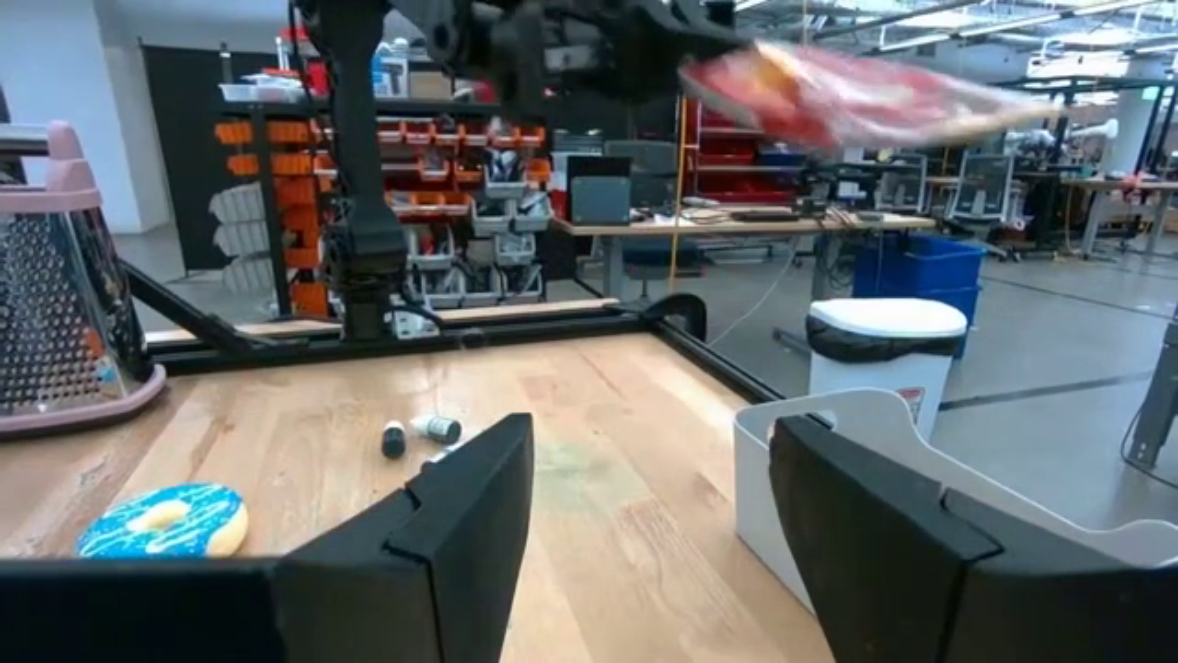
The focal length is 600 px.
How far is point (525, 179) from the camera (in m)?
2.197
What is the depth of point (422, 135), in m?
2.099
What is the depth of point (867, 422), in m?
0.411
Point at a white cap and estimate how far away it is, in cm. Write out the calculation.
Pixel: (886, 319)
Endpoints: (816, 318), (965, 318)
Apparent size = 965 - 816 = 149 px
Actual size: about 43.7 cm
Distance from the camera = focal length * actual size / apparent size = 600 * 43.7 / 149 = 176.0 cm
